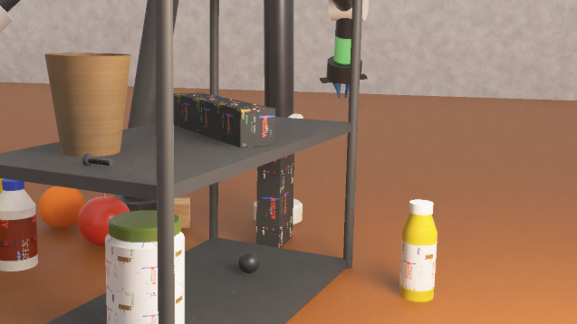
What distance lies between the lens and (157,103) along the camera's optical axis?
531mm

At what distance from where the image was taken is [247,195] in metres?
1.436

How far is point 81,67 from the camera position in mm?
641

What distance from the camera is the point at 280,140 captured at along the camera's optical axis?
31.35 inches

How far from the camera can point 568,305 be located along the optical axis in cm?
89.3

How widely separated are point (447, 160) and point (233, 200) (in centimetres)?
75.1

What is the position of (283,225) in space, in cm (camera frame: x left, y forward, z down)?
(0.8, 109.6, 10.2)

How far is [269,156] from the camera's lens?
2.383 ft

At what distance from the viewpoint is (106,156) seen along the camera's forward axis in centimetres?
67.6

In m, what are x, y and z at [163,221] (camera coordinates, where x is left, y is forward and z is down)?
(0.101, 0.547, 0.048)

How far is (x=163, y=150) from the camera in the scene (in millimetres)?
536

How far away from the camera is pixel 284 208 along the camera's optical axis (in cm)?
109.4

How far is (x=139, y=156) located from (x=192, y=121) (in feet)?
0.590

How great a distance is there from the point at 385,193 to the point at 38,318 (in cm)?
86.0

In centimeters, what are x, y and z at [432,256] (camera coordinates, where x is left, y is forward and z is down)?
(-18.5, 88.4, 12.2)
